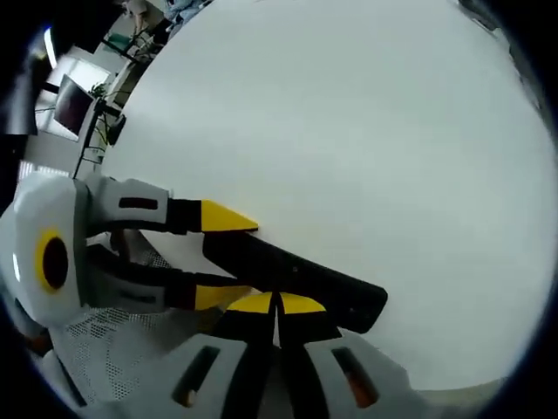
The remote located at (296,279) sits 0.12 meters from the camera.
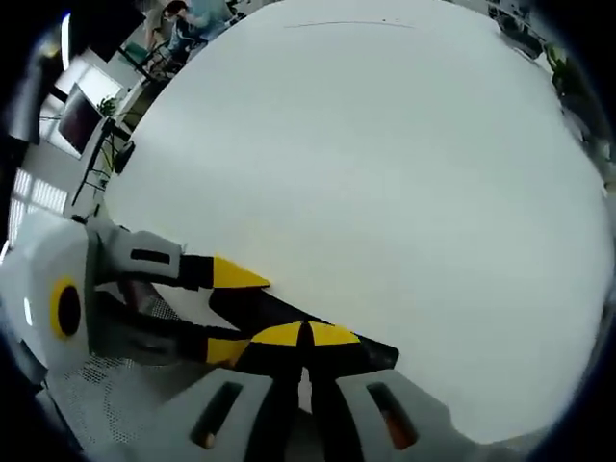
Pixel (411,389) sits 0.05 meters from the camera.
